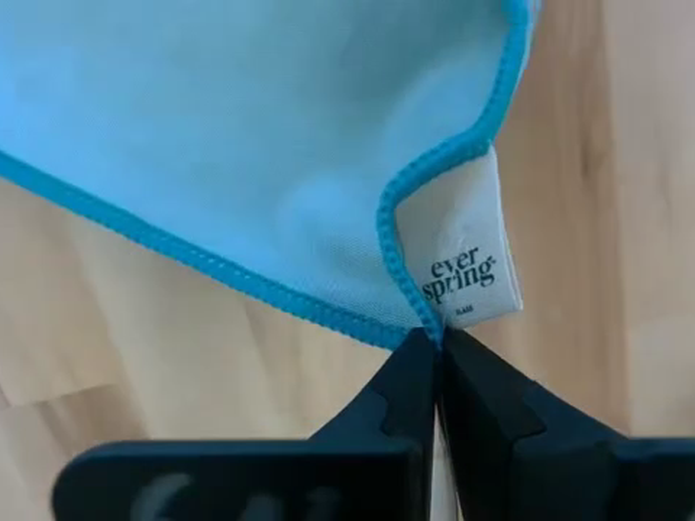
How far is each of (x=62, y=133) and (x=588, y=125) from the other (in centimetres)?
16.0

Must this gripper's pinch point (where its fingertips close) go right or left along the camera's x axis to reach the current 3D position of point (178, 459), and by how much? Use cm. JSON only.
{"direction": "left", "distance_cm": 3.3}

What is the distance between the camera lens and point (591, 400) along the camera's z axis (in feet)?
0.562

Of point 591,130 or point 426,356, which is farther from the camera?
point 591,130

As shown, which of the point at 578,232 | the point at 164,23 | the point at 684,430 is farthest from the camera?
the point at 684,430

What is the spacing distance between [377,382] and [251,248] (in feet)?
0.278

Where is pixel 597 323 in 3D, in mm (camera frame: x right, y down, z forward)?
(92, 23, 163)

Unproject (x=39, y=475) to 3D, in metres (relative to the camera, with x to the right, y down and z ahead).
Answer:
(-0.104, 0.073, 0.168)

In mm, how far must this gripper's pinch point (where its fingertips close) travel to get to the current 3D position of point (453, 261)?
21

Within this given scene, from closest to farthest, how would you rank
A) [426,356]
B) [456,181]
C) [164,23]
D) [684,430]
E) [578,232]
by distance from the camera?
[426,356] → [456,181] → [164,23] → [578,232] → [684,430]

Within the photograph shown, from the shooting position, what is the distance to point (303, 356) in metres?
0.161

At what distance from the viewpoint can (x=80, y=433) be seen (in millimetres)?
165

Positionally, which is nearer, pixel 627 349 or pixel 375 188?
pixel 375 188

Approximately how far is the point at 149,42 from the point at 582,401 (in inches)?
7.42

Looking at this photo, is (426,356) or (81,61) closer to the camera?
(426,356)

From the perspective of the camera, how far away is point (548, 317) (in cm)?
16.2

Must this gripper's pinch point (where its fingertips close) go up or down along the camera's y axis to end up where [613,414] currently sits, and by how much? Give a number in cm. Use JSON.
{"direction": "down", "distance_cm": 4.0}

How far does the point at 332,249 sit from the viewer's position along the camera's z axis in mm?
142

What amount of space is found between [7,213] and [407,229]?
0.119 m

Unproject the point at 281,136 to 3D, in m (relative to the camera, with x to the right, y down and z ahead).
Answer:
(-0.019, -0.037, 0.144)

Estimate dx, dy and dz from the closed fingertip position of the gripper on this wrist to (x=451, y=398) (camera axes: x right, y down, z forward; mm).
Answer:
(-1, 6, -22)

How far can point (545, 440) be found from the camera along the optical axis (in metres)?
0.055

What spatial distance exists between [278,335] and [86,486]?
0.121 metres

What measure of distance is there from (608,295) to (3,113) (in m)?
0.199

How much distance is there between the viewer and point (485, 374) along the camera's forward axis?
0.252ft

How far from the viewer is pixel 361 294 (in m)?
0.138

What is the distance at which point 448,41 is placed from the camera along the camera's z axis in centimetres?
13.6
